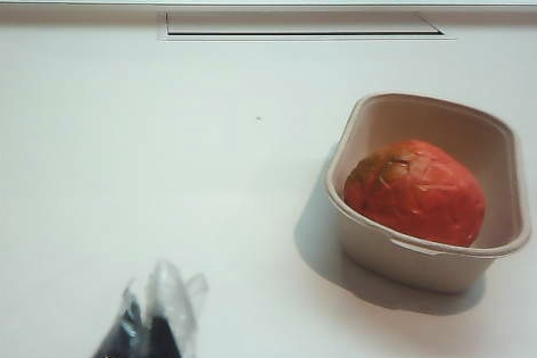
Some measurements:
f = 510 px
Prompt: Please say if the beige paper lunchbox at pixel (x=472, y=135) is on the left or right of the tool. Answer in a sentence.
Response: To bring the tool in line with the beige paper lunchbox at pixel (x=472, y=135), nudge it right.

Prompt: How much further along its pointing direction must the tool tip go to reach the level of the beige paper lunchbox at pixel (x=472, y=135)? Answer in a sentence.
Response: The approach depth from the fingertips to the beige paper lunchbox at pixel (x=472, y=135) is about 28.3cm.

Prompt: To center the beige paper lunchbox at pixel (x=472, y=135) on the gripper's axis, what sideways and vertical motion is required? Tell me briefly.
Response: Go 22.3cm to the right and 12.8cm down.

